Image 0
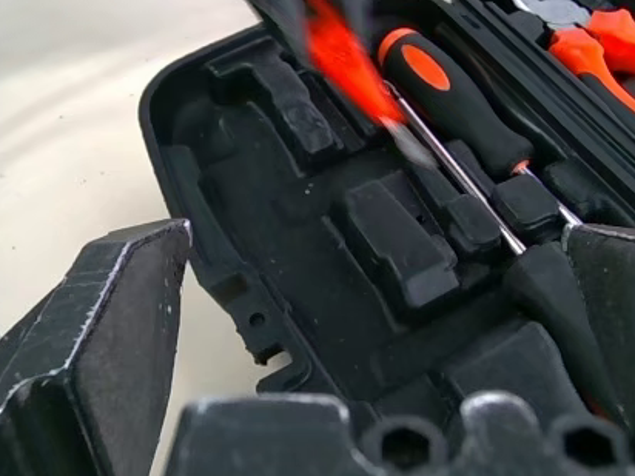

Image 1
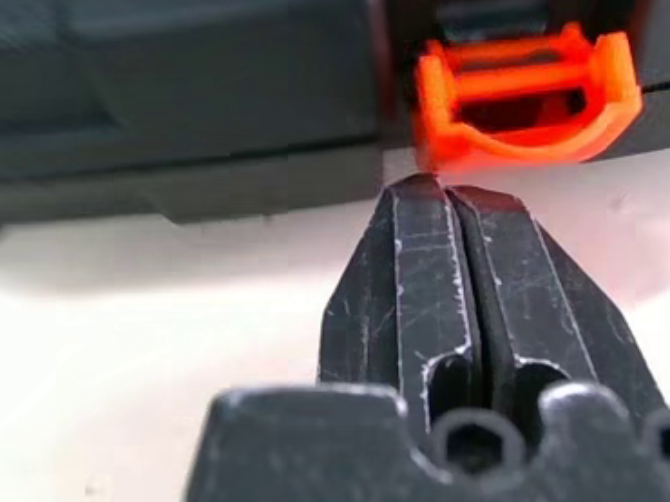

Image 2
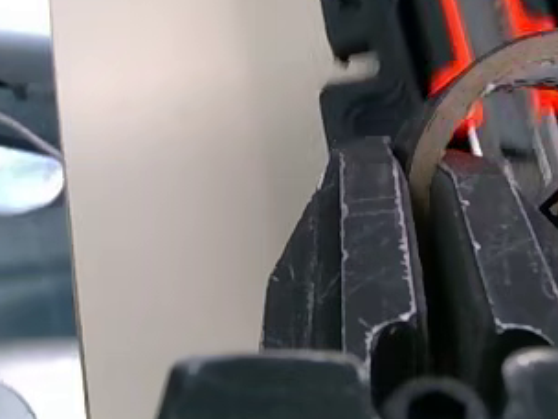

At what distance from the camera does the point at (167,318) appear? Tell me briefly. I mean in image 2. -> Roughly 6.9 inches from the viewpoint.
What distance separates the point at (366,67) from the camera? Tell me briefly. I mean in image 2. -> 6.1 inches from the camera.
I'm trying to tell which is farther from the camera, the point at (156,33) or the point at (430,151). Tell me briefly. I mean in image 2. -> That would be the point at (156,33).
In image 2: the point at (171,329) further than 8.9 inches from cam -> no
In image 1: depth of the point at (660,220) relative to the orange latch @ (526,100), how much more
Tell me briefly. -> Around 1.1 inches deeper.
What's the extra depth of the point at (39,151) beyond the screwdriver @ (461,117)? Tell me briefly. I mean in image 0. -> Approximately 1.4 inches.
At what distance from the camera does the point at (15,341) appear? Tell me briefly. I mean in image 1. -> Around 5.3 inches.
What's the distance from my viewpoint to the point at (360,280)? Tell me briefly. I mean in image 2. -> It's about 2.7 inches away.
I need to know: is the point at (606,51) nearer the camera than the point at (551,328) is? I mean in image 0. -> no
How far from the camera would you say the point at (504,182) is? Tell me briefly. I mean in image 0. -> Roughly 8.4 inches.
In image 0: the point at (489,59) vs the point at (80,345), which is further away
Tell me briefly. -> The point at (489,59) lies farther out.
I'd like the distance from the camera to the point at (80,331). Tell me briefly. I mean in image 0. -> Roughly 2.5 inches from the viewpoint.
